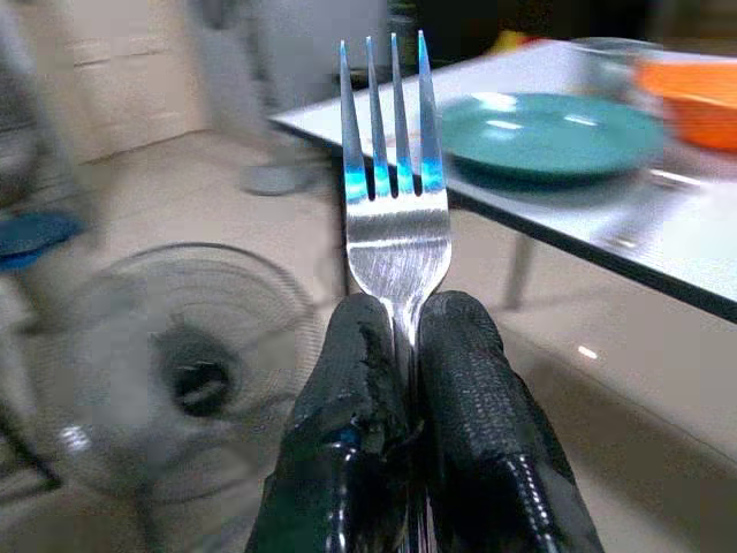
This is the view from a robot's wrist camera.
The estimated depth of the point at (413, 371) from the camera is 88 millimetres.
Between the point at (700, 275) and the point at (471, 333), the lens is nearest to the point at (471, 333).
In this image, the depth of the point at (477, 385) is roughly 65 millimetres.
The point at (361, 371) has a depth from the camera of 68 millimetres.
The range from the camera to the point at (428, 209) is 115 millimetres.
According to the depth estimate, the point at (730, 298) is 300 millimetres from the camera.
